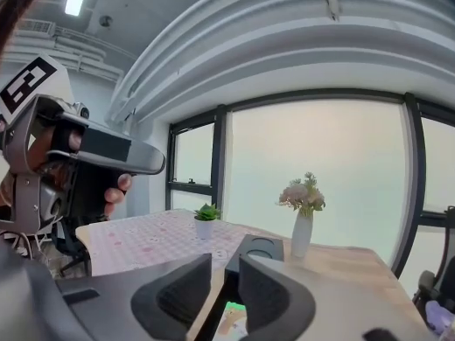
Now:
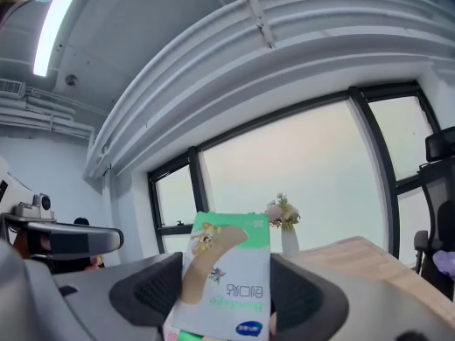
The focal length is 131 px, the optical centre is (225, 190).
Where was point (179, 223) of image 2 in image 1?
[191, 181]
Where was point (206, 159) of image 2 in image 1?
[234, 121]
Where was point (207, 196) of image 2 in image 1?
[226, 161]
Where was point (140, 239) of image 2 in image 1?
[149, 190]
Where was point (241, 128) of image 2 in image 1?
[280, 97]
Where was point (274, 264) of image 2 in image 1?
on the gripper
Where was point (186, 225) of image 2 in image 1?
[197, 184]
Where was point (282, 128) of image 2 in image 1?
[324, 110]
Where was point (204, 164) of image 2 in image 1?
[230, 126]
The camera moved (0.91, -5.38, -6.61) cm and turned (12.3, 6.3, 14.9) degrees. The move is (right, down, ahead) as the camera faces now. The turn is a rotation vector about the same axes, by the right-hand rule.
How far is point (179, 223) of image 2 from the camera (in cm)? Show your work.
Match in image 1: (191, 181)
Lens distortion: small
Without the rotation = (191, 181) rotated by (-12.3, -6.3, -14.9) degrees = (177, 221)
Parallax in x = 177 − 179 = -2 px, too small to triangulate
Depth ≈ 165.2 cm
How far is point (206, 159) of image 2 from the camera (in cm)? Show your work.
Match in image 1: (234, 121)
Lens distortion: too large to triangulate
Depth ≈ 146.3 cm
